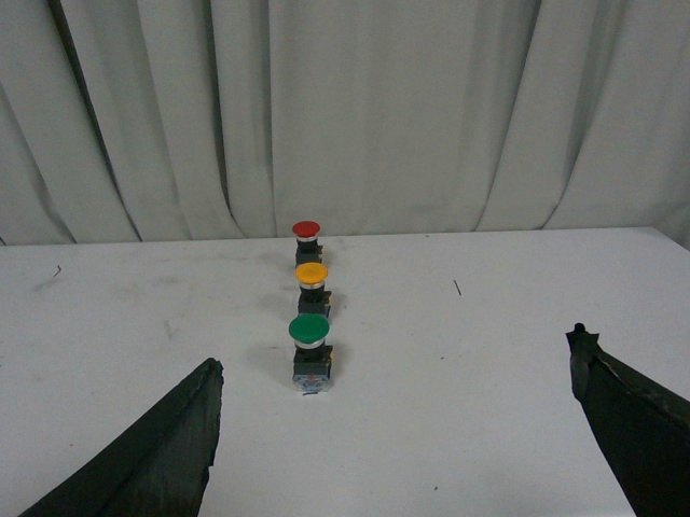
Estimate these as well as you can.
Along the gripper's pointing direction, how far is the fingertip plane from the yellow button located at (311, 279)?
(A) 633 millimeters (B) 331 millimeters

B

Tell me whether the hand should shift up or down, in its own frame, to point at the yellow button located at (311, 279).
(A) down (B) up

A

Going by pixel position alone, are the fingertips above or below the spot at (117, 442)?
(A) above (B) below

A

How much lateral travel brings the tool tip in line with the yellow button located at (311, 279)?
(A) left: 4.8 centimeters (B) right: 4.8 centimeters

A

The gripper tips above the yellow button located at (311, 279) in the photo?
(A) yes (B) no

B

